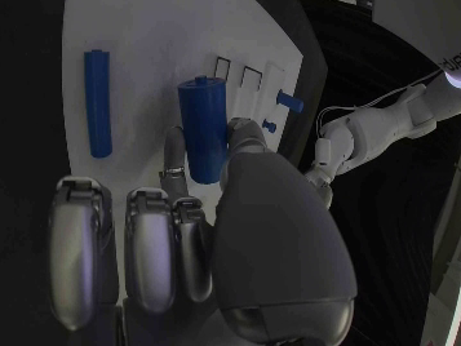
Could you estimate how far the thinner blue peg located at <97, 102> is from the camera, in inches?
About 3.2 inches.

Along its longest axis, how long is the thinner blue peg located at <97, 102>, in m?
About 0.050 meters.

